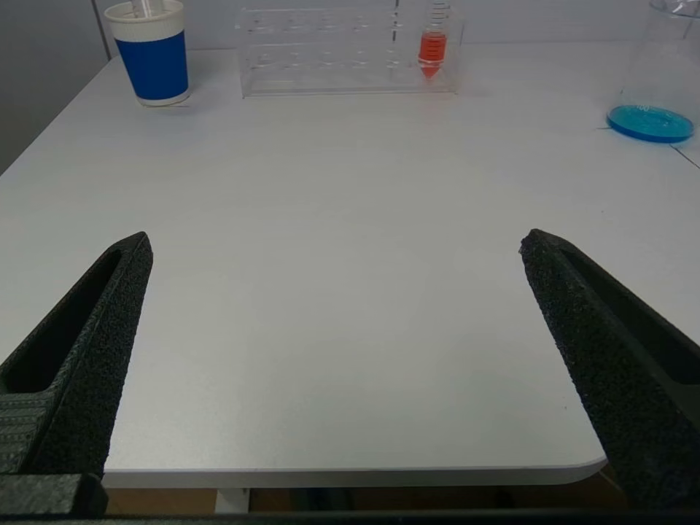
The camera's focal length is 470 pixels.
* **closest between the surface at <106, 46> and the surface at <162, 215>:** The surface at <162, 215>.
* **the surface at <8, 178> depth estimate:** 38.0 cm.
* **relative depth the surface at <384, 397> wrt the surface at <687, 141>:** -21.0 cm.
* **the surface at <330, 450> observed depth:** 21.4 cm.
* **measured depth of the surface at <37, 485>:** 5.6 cm.
